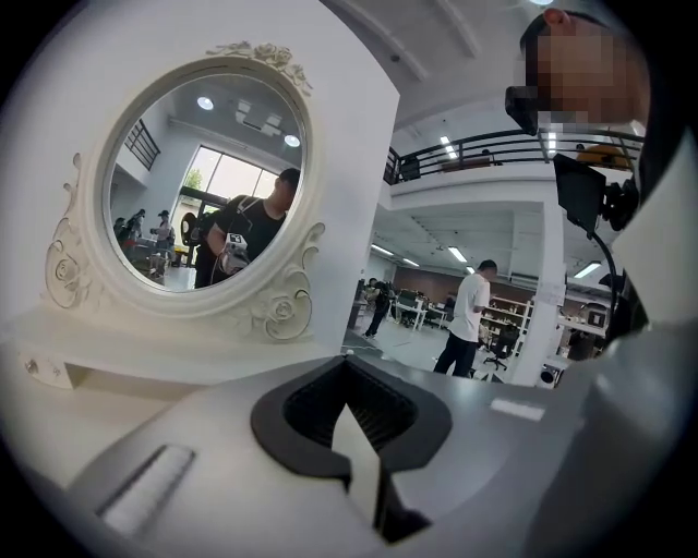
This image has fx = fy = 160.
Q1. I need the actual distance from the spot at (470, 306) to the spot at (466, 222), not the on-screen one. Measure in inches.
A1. 80.4 inches.

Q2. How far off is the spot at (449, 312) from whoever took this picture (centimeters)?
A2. 460.5 centimeters.

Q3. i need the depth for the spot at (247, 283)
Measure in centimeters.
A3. 31.3 centimeters.

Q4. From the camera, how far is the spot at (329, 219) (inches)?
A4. 16.7 inches.

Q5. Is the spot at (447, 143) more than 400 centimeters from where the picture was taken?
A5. No.

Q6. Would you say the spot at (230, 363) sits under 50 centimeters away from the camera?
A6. Yes.

